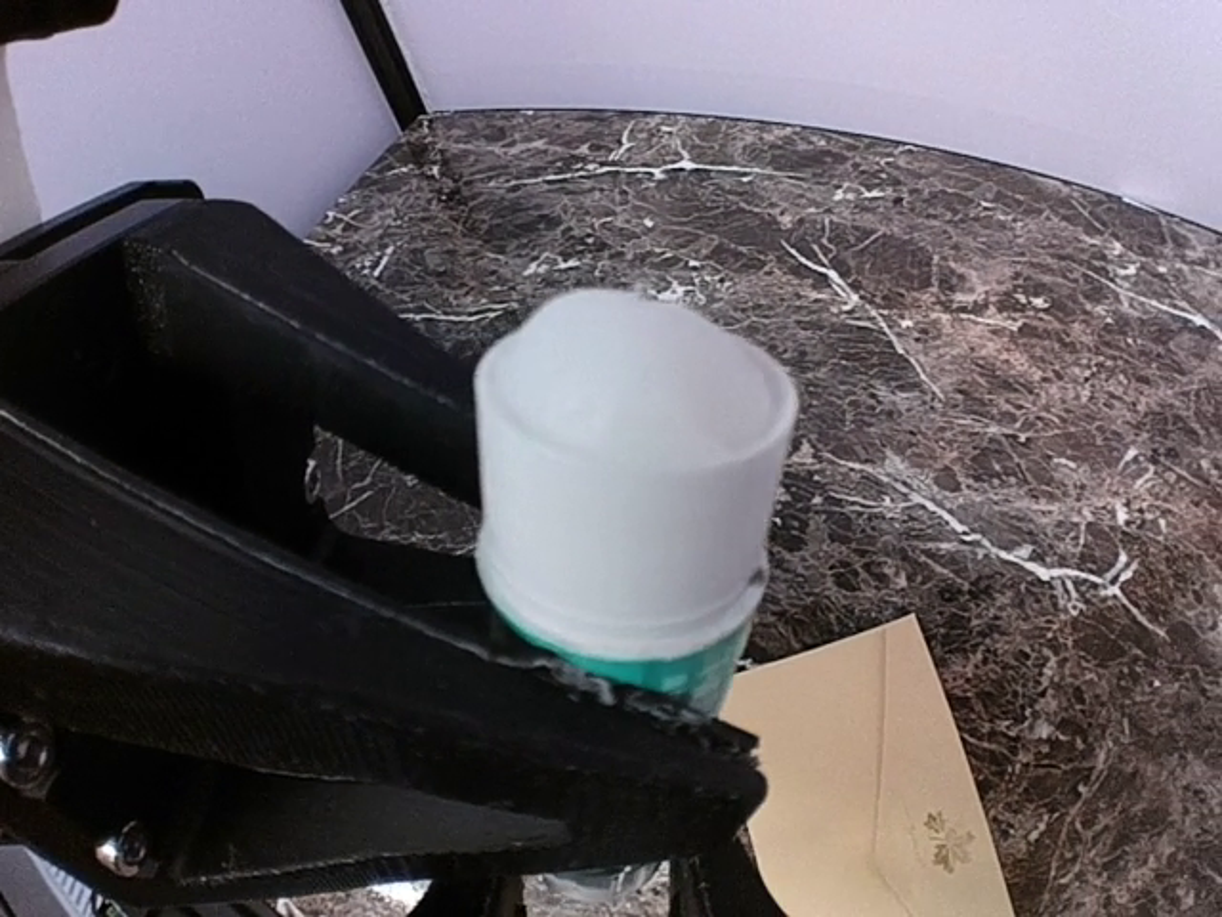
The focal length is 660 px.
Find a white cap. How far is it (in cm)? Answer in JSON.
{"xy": [638, 425], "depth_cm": 4.0}
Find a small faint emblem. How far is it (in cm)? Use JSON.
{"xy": [951, 845], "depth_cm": 23.3}
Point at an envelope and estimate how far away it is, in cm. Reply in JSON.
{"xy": [871, 826], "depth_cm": 24.7}
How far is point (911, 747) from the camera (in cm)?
26.2
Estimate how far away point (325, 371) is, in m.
0.06
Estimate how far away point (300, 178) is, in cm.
61.6
